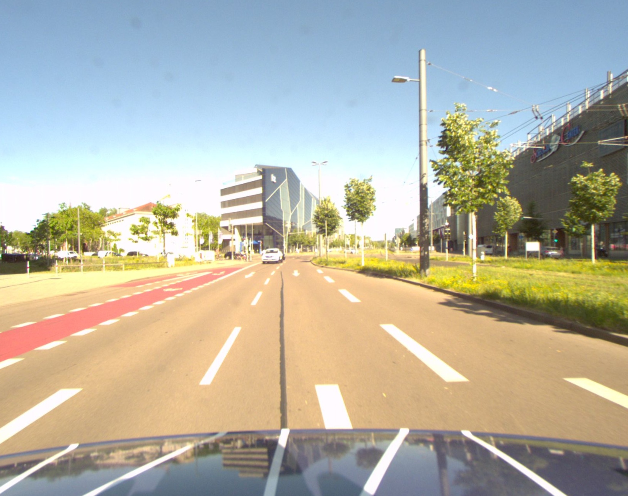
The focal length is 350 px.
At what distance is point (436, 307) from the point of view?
31.5ft

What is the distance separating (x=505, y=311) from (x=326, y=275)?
12.7m

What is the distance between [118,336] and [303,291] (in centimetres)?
795

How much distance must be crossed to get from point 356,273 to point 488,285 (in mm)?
10022

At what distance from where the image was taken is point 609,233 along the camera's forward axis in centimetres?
5229

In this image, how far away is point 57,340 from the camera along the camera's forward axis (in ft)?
21.7

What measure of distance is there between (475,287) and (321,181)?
34934 mm

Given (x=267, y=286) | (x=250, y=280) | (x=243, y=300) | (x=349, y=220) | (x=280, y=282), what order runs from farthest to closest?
(x=349, y=220) > (x=250, y=280) > (x=280, y=282) > (x=267, y=286) > (x=243, y=300)

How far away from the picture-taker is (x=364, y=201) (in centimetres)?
2318

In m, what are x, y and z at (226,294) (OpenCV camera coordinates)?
(-3.39, 1.79, 13.13)

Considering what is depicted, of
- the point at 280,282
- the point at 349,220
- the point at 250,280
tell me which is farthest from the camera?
the point at 349,220

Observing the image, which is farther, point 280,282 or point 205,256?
point 205,256

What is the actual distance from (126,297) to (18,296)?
4530mm

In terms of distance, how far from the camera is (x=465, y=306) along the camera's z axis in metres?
9.58

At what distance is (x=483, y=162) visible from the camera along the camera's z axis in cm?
1200

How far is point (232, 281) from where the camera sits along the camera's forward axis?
60.8ft

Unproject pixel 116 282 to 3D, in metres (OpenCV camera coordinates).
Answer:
(-11.07, 1.90, 18.68)

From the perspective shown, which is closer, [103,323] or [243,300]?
[103,323]

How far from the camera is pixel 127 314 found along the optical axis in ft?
30.6

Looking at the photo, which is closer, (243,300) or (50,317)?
(50,317)

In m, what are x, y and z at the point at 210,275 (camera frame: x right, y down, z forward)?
(-7.15, 1.86, 23.36)

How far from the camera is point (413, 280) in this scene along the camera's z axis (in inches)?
585

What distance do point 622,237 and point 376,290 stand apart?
5221 cm
